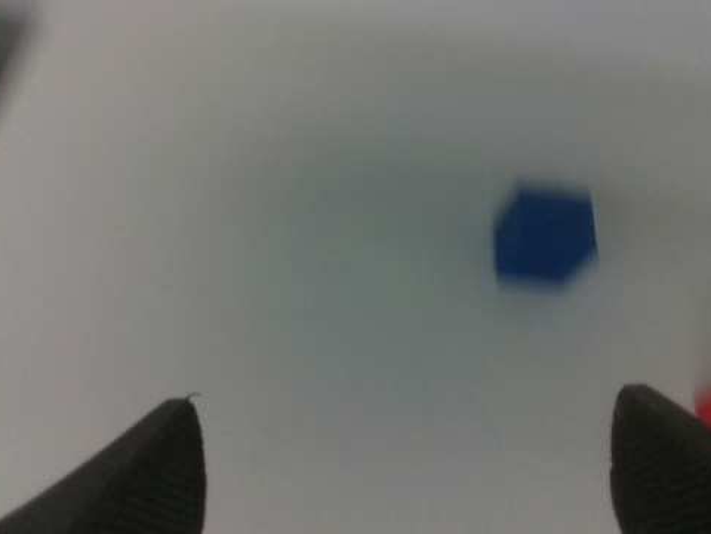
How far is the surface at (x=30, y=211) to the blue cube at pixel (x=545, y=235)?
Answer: 327 mm.
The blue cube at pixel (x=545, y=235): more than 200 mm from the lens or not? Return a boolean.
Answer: True
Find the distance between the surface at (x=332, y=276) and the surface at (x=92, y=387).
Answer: 157 mm.
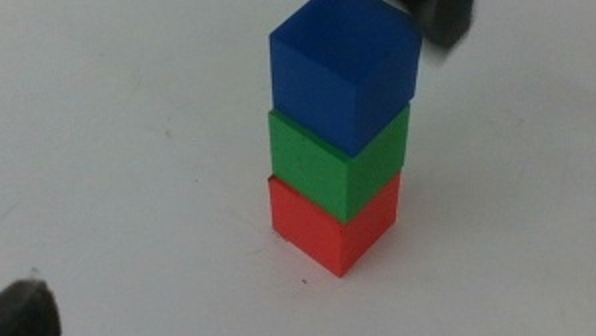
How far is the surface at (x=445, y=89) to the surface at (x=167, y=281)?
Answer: 213 mm.
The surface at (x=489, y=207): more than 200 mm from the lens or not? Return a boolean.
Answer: True
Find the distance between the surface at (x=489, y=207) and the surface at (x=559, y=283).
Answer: 57 mm.
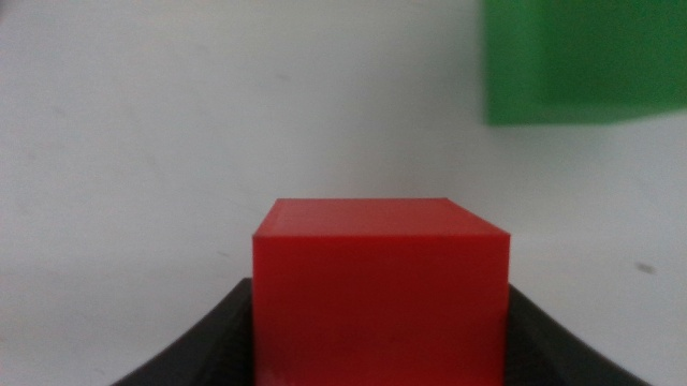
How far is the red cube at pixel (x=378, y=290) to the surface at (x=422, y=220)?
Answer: 26 mm.
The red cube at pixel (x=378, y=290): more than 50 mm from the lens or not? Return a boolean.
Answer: True
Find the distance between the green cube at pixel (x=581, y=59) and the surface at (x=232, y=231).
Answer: 131 mm.
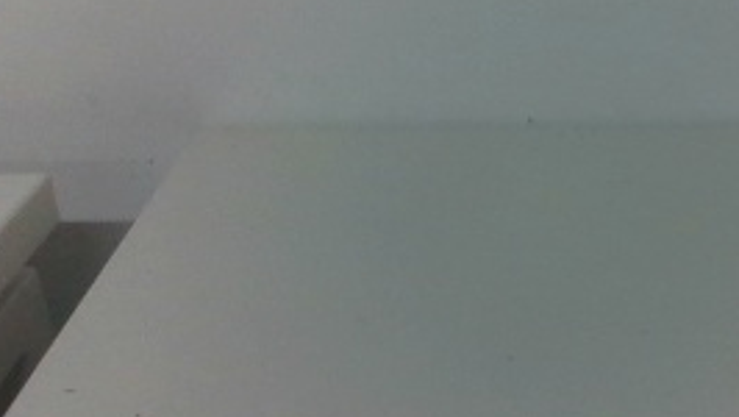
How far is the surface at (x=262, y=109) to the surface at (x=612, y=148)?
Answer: 183 mm.
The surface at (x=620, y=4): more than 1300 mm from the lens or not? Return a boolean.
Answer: False
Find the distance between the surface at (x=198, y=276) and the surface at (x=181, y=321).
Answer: 33 mm.
